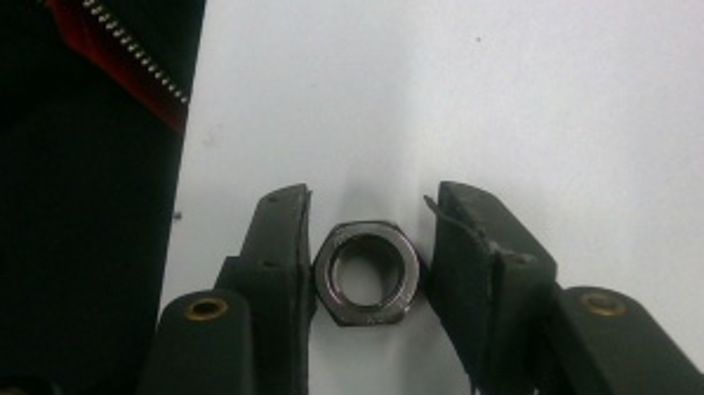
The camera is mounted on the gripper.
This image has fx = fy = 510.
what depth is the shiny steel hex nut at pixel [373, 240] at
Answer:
Estimated at 0.095 m.
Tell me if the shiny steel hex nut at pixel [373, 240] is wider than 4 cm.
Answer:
No.
